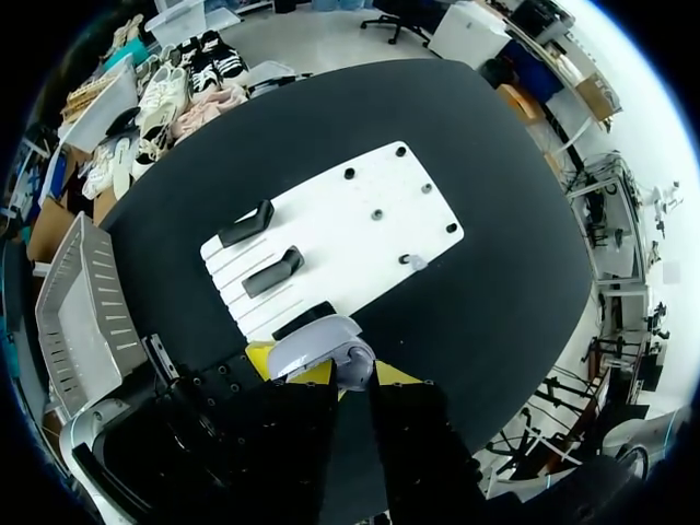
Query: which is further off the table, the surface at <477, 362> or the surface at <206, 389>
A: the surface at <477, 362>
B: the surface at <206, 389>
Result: B
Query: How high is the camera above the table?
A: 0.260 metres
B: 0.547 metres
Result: A
